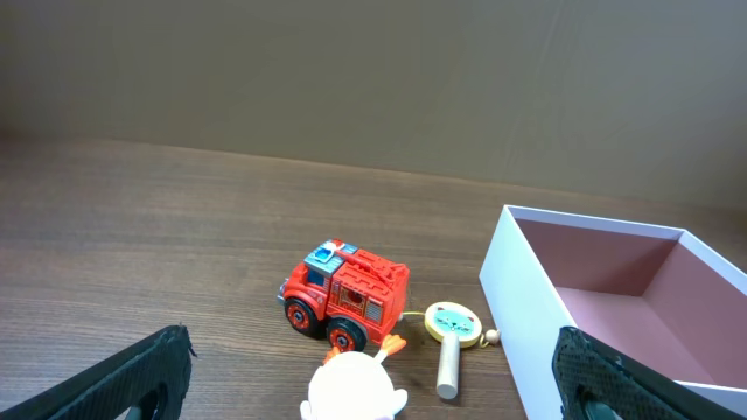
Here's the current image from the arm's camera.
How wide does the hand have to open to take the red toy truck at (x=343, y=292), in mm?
95 mm

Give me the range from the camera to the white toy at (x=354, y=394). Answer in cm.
22.2 cm

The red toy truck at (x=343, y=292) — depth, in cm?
28.5 cm

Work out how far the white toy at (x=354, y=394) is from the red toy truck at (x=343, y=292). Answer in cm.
7.9 cm

